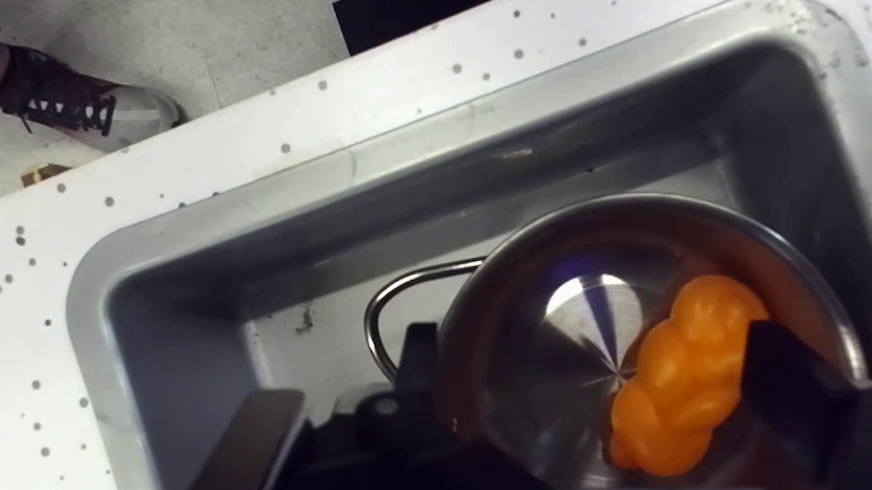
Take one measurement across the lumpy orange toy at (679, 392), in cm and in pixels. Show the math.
Actual size: about 6.4 cm
Edges: (642, 471), (733, 279)
Size in the image = sqrt((733 - 642)^2 + (471 - 279)^2) = 212 px
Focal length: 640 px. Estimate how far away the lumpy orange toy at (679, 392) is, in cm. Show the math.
Depth = focal length * actual size / size in the image = 640 * 6.4 / 212 = 19.3 cm
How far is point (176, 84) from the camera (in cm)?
83.4
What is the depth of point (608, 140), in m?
0.22
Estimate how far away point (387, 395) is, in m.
0.12
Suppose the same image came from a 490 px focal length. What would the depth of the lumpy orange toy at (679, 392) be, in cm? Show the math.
Depth = focal length * actual size / size in the image = 490 * 6.4 / 212 = 14.8 cm
